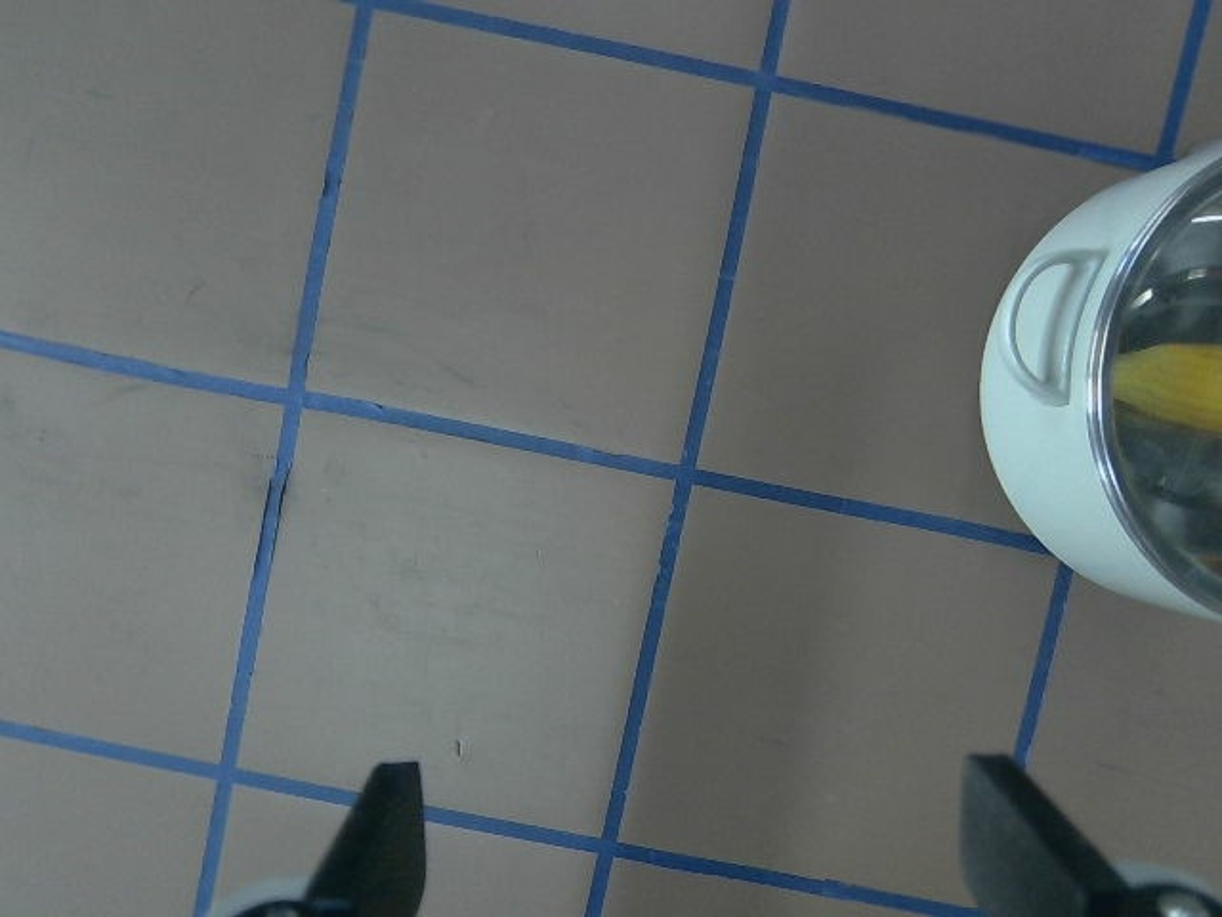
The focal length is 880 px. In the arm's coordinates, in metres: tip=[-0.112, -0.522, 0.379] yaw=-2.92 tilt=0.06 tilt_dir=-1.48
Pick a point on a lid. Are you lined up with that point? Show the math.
Lid: at (1156, 428)
Spot straight below the gripper: (632, 529)
Error right in the image ≈ 0.280 m
Error up in the image ≈ 0.059 m
Image right, in the arm's axes = (cos(yaw), sin(yaw)) = (cos(-2.92), sin(-2.92)) = (-0.976, -0.220)
Image up, in the arm's axes = (-sin(yaw), cos(yaw)) = (0.220, -0.976)
Move = error right · image right + error up · image up = 0.280 · (-0.976, -0.220) + 0.059 · (0.220, -0.976) = (-0.260, -0.119) m
New position = tip + move = (-0.112, -0.522) + (-0.260, -0.119) = (-0.372, -0.641) m
Length of the move = √((-0.260)² + (-0.119)²) = 0.286 m
Lined up (within 0.02 m)? 0.286 ≥ 0.02, so no
